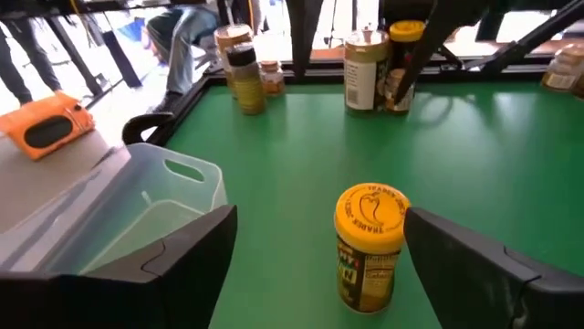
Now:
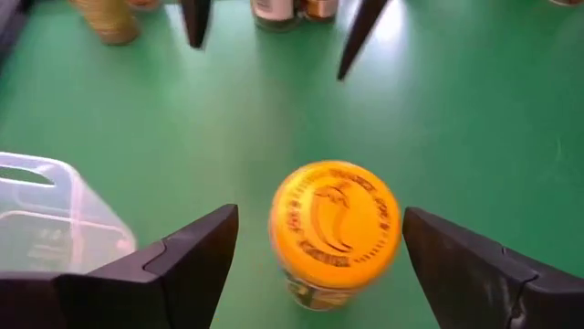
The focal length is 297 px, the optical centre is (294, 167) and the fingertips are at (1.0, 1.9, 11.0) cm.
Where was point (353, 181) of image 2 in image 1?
[382, 191]
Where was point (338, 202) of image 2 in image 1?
[373, 201]
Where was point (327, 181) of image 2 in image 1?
[365, 191]
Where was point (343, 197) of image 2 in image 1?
[375, 199]
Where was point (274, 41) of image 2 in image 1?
[358, 123]
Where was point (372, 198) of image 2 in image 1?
[394, 200]
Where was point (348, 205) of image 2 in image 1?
[378, 203]
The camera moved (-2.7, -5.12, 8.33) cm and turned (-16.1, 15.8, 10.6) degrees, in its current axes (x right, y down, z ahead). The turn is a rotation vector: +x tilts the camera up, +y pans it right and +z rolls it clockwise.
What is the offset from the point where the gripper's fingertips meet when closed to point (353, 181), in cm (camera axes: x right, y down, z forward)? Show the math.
In image 1: (382, 191)
Lens distortion: small
Without the rotation = (382, 191) rotated by (16.1, -15.8, -10.6) degrees = (294, 98)
Disparity in y = 98 - 181 = -83 px
Pixels from centre = 98 - 167 = -69 px
Depth = (focal length * move down - pixels from centre * move ahead) / disparity = (297 * (-5.12) - (-69) * 8.33) / (-83) = (-1520.64 - (-574.77)) / (-83) = -945.87 / (-83) = 11.4 cm
Right of the camera = (x - centre x) * depth / focal length = (353 - 294) * 11.4 / 297 = 2.3 cm
Down from the camera = (y - centre y) * depth / focal length = (181 - 167) * 11.4 / 297 = 0.5 cm
From the fingertips = (right, down, depth) - fingertips = (2.3, 0.5, 11.4) - (1.0, 1.9, 11.0) = (1.3, -1.4, 0.4) cm
If I closed now, would that point be between the fingertips? maybe
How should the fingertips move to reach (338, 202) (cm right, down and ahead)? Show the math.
In image 1: (373, 201)
Lens distortion: small
Without the rotation = (373, 201) rotated by (16.1, -15.8, -10.6) degrees = (287, 110)
Disparity in y = 110 - 202 = -92 px
Pixels from centre = 110 - 167 = -57 px
Depth = (focal length * move down - pixels from centre * move ahead) / disparity = (297 * (-5.12) - (-57) * 8.33) / (-92) = (-1520.64 - (-474.81)) / (-92) = -1045.83 / (-92) = 11.4 cm
Right of the camera = (x - centre x) * depth / focal length = (338 - 294) * 11.4 / 297 = 1.7 cm
Down from the camera = (y - centre y) * depth / focal length = (202 - 167) * 11.4 / 297 = 1.3 cm
From the fingertips = (right, down, depth) - fingertips = (1.7, 1.3, 11.4) - (1.0, 1.9, 11.0) = (0.7, -0.6, 0.4) cm
If I closed now, would that point be between the fingertips? maybe
